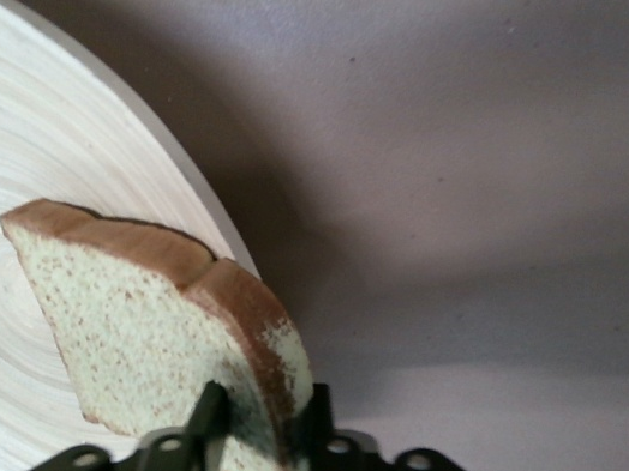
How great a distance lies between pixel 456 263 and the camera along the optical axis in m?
0.17

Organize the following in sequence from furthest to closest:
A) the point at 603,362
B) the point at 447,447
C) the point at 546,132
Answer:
the point at 447,447, the point at 603,362, the point at 546,132

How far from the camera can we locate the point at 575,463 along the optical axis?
19.1 centimetres

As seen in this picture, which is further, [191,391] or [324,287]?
[324,287]

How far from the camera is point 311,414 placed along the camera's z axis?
14.3cm

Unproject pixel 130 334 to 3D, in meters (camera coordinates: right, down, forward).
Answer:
(-0.066, 0.036, 0.164)

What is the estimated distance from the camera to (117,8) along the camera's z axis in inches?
6.42

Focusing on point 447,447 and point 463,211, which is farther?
point 447,447

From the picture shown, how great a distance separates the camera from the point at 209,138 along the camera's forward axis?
0.573 ft

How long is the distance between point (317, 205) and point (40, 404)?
223 millimetres

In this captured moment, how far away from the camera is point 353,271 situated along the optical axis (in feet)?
0.60

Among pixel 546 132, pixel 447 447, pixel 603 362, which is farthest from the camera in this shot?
pixel 447 447

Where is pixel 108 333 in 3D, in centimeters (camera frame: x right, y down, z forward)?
(-7.8, 3.7, 17.2)

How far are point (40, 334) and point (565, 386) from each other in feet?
0.84

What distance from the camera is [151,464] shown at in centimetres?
10.8

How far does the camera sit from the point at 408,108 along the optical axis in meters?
0.15

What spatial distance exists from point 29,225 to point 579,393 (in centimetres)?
21.9

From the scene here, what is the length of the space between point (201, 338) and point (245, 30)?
0.332 feet

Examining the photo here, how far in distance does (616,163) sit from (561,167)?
0.048ft

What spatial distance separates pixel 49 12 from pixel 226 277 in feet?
0.41

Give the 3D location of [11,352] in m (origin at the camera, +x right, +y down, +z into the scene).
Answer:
(-0.177, 0.069, 0.263)

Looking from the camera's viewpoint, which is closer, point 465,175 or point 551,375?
point 465,175

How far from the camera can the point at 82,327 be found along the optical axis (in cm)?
18.2
